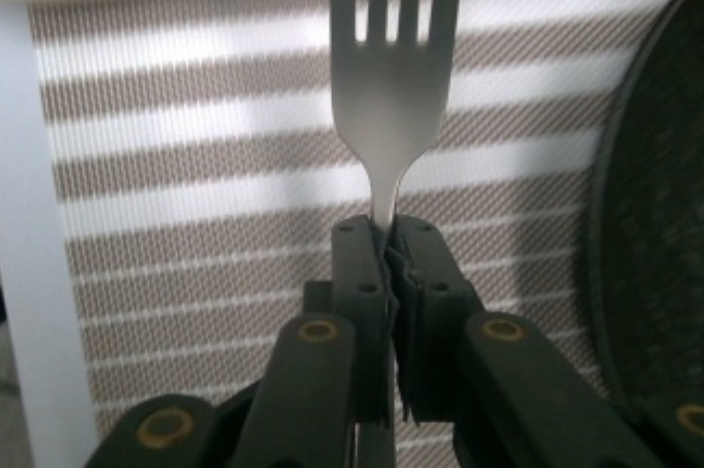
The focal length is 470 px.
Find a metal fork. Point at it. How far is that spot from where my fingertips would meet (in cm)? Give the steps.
Where the fingertips would meet: at (376, 252), depth ≈ 11.2 cm
Metal fork: at (388, 74), depth ≈ 9.8 cm
Forward = object depth - fingertip depth = 9.8 - 11.2 = -1.4 cm
Right of the fingertips ≈ 0.2 cm
Down from the fingertips ≈ -3.8 cm
Straight-line distance = sqrt(forward^2 + right^2 + down^2) = sqrt((-1.4)^2 + 0.2^2 + (-3.8)^2) = 4.1 cm
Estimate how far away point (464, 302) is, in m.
0.075
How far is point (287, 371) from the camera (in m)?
0.062
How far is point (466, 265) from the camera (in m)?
0.143
